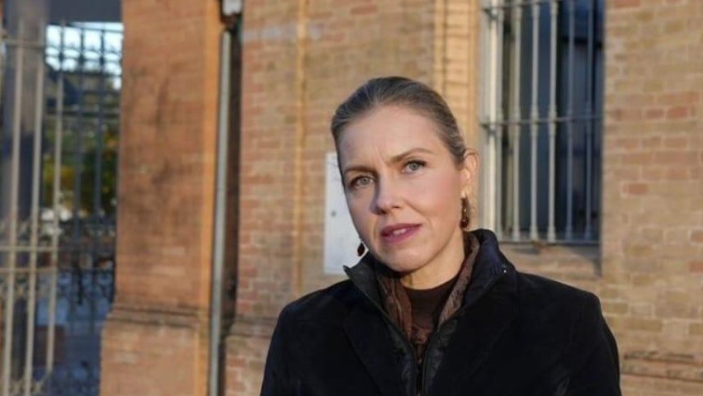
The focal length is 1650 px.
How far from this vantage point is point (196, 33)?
10578 millimetres

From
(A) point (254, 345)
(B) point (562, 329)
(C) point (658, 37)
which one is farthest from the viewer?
(A) point (254, 345)

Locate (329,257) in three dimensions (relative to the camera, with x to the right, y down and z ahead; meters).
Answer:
(-0.13, 0.35, 9.54)

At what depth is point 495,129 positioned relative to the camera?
8.93m

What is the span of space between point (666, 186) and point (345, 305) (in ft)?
16.1

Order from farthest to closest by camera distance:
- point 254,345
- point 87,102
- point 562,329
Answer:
point 87,102
point 254,345
point 562,329

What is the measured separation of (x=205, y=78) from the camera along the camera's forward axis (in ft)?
34.4

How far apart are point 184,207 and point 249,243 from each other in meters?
0.74

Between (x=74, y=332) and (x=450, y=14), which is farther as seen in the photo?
(x=74, y=332)

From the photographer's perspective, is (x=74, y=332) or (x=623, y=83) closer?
(x=623, y=83)

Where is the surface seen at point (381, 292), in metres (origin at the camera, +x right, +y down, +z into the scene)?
(0.05, 0.17, 2.88)

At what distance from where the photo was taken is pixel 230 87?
10529 millimetres

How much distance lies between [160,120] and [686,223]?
14.4 feet

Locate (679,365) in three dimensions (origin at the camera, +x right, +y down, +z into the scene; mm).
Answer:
(1498, 767, 7459)

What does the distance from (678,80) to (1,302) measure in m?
7.02

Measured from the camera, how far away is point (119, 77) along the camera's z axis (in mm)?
12982

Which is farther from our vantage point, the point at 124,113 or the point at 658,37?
the point at 124,113

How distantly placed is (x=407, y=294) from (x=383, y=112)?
1.13 ft

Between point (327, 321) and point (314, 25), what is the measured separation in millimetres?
6954

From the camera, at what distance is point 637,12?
781 cm

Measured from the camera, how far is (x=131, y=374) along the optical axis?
10.9 m

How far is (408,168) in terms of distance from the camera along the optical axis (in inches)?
109

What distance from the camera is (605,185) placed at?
7.91 meters
